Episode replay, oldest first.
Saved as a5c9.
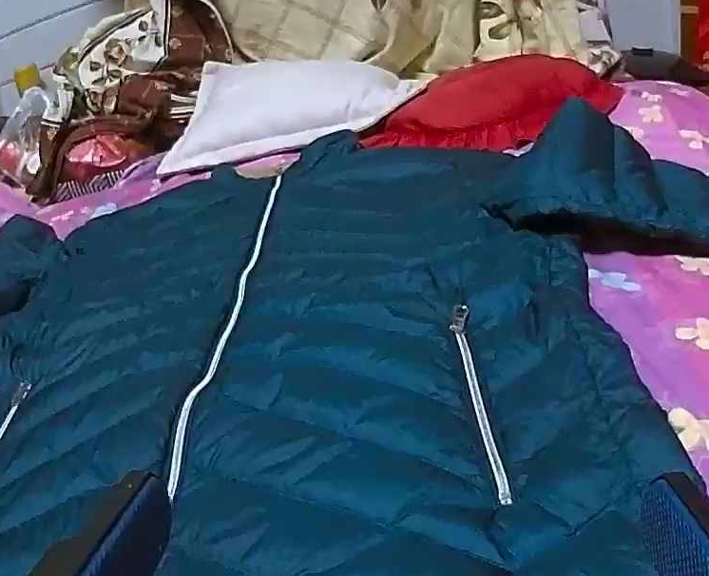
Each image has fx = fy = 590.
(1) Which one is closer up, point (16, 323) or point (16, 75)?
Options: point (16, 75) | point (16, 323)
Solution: point (16, 323)
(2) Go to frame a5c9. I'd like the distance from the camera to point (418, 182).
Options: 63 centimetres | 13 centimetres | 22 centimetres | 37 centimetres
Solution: 63 centimetres
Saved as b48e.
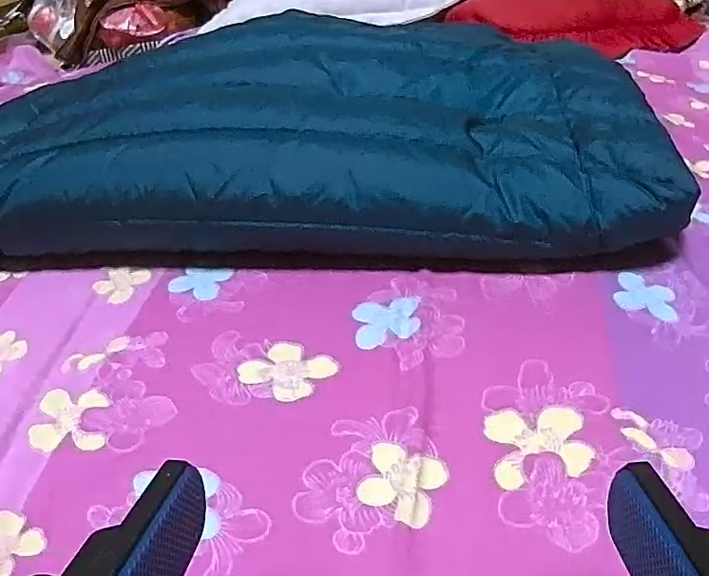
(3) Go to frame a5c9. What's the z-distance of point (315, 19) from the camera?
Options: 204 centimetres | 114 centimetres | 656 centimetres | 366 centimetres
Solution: 114 centimetres
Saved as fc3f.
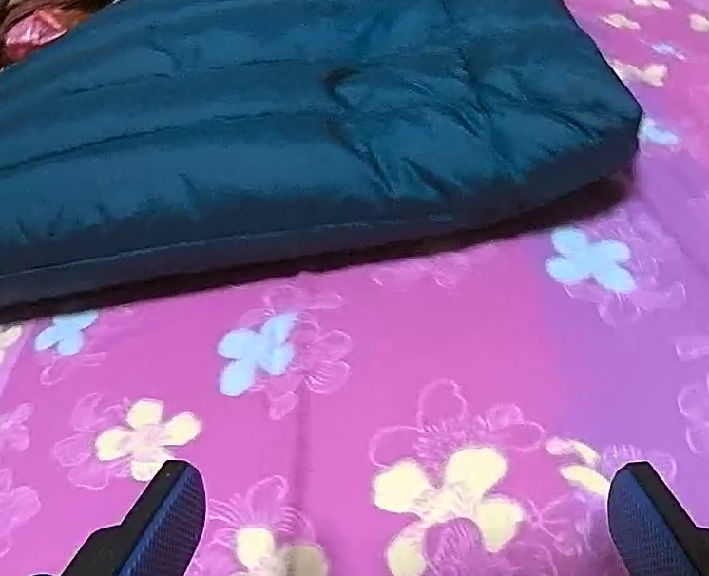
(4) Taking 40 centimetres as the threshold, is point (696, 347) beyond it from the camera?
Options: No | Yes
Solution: No
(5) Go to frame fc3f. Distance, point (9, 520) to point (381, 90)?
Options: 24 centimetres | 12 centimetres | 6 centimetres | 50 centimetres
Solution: 24 centimetres
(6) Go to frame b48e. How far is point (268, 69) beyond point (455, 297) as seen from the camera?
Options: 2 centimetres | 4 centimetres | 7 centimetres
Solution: 7 centimetres
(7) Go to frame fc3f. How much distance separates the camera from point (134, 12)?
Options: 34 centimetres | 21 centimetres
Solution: 34 centimetres
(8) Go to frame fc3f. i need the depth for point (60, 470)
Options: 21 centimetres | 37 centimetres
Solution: 21 centimetres
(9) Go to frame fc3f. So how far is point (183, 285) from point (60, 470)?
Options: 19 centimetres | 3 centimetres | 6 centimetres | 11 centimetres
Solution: 11 centimetres
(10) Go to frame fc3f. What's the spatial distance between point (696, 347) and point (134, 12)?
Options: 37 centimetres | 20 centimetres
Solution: 37 centimetres
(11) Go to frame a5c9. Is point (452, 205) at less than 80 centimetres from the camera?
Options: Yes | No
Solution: Yes
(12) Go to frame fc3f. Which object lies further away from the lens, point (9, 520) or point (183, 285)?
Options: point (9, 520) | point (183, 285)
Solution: point (183, 285)
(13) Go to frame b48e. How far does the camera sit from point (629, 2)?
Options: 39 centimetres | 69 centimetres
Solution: 69 centimetres
